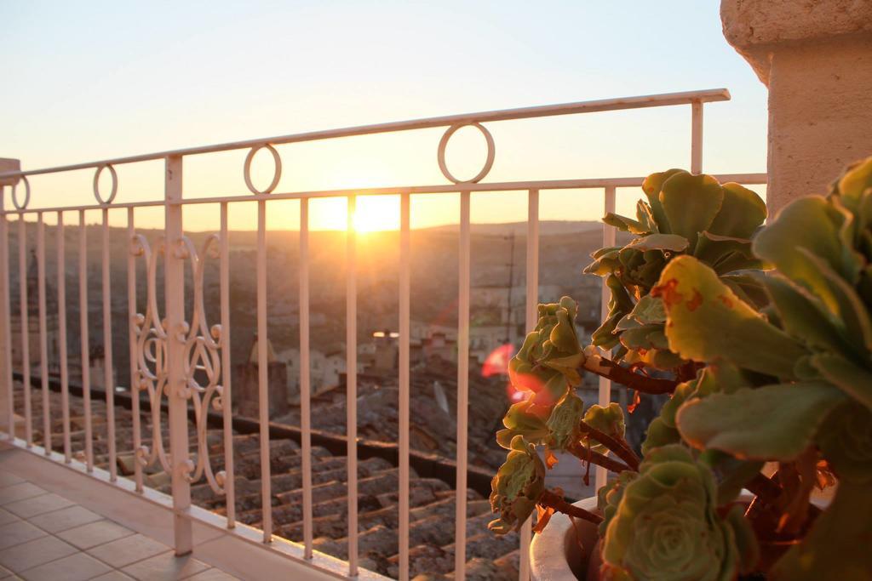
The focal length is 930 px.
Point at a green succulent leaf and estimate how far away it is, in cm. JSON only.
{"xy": [760, 420], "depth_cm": 70.7}
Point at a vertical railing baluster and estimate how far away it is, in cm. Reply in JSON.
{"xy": [176, 357], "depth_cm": 219.1}
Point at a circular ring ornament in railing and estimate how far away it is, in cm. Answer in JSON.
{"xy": [486, 161], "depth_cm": 150.1}
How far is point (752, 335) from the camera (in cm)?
74.9
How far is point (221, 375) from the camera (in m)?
2.084
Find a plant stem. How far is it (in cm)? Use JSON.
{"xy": [627, 376], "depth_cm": 98.6}
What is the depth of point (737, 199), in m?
0.957
